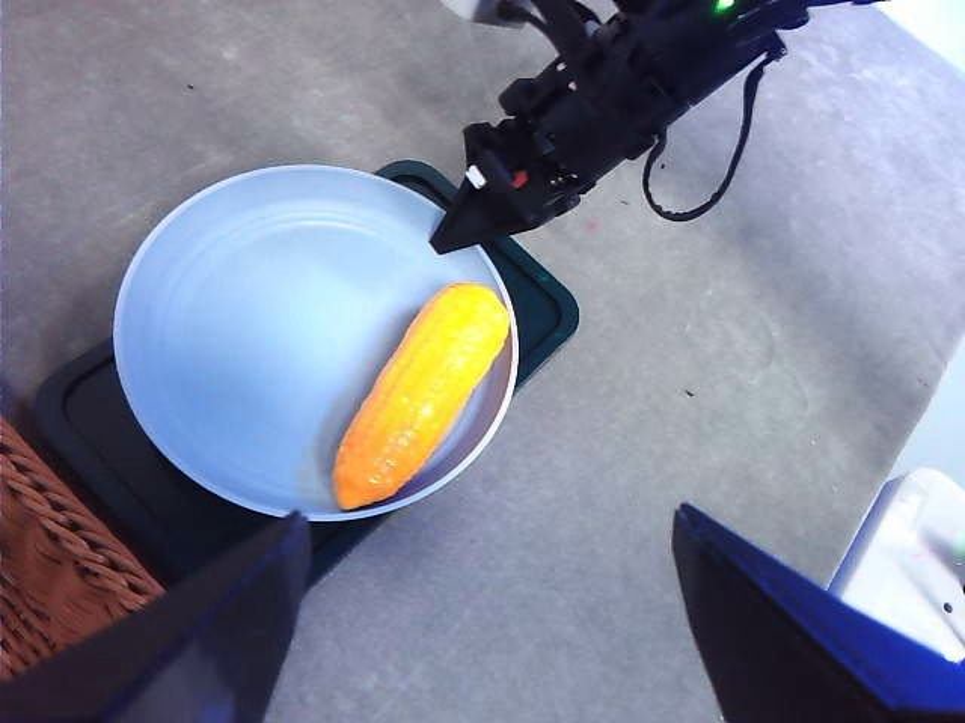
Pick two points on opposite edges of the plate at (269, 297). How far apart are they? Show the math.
Physical span ~ 19.5 cm
Opposite edges: (114, 315), (515, 369)
Span in the image = sqrt((515 - 114)**2 + (369 - 315)**2) = 405 px
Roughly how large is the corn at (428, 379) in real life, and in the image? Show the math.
Physical span ~ 13.6 cm
Opposite edges: (345, 507), (488, 288)
Span in the image = sqrt((488 - 345)**2 + (507 - 288)**2) = 262 px
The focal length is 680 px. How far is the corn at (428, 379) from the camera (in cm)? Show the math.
Distance from the camera = focal length * physical span / span in the image = 680 * 13.6 / 262 = 35.3 cm
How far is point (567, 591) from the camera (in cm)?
35.9
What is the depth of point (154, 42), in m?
0.46
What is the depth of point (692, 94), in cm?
30.6
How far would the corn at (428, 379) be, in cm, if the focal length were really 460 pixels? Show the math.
Distance from the camera = focal length * physical span / span in the image = 460 * 13.6 / 262 = 23.9 cm
